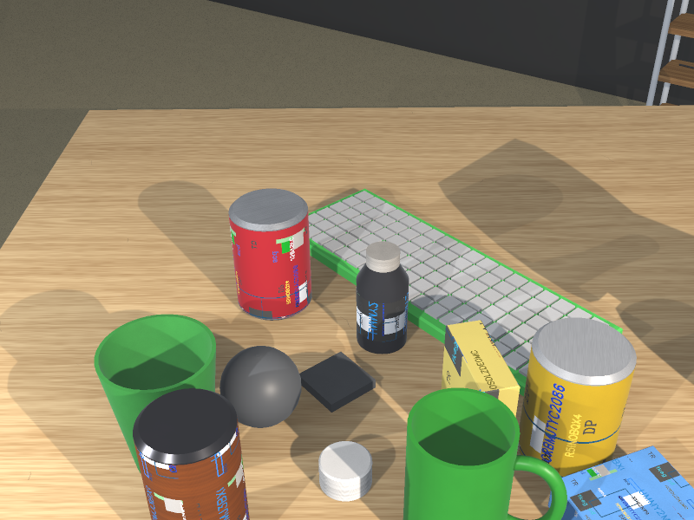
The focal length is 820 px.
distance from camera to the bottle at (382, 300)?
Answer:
72.2 cm
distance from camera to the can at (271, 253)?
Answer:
75.1 cm
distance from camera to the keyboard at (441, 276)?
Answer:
82.9 cm
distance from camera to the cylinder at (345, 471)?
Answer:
61.2 cm
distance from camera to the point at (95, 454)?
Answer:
66.0 cm
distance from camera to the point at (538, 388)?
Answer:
59.8 cm
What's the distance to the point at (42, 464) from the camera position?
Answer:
65.3 cm
